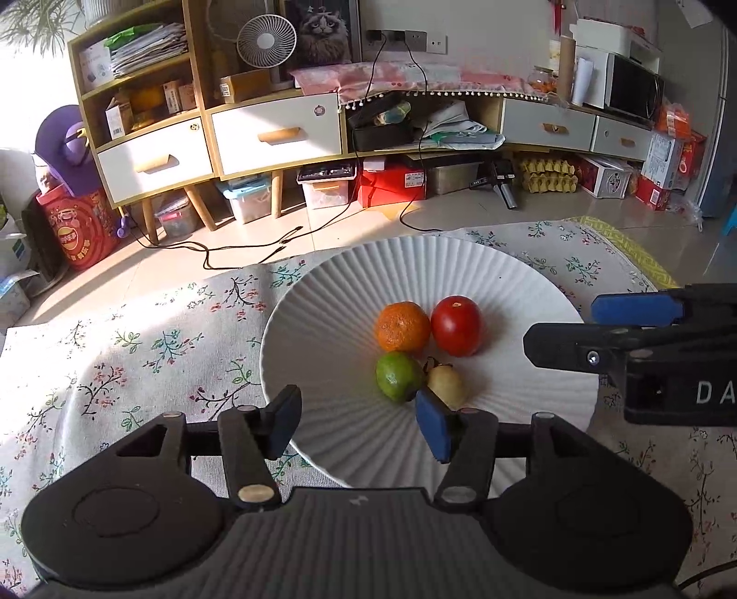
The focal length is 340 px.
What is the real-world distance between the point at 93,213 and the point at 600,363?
1.372 meters

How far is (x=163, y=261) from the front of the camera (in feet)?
3.115

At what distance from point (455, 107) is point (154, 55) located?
0.937 meters

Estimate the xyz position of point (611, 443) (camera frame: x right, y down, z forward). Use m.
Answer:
(0.165, 0.083, 0.168)

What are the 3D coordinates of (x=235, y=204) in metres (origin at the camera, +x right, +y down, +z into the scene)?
(-0.400, -0.361, 1.024)

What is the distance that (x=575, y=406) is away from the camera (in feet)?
0.532

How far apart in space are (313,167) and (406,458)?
3.303ft

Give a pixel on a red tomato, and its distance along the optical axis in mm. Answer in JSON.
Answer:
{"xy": [457, 325], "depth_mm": 208}

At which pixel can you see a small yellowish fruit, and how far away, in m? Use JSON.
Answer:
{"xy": [447, 385], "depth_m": 0.194}

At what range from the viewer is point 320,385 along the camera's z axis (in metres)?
0.200

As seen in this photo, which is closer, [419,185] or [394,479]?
[394,479]

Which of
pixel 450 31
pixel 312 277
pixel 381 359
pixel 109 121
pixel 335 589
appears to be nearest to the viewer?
pixel 335 589

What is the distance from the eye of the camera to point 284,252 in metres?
0.943

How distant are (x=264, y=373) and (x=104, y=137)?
1.084 m

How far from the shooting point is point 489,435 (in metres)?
0.086

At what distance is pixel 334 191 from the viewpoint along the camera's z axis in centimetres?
106.3

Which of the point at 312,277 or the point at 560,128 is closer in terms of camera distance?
the point at 312,277

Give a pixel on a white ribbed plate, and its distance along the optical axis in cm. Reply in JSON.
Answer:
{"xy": [323, 314], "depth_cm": 23.7}

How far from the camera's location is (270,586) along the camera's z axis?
3.5 centimetres

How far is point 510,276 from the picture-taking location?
245mm
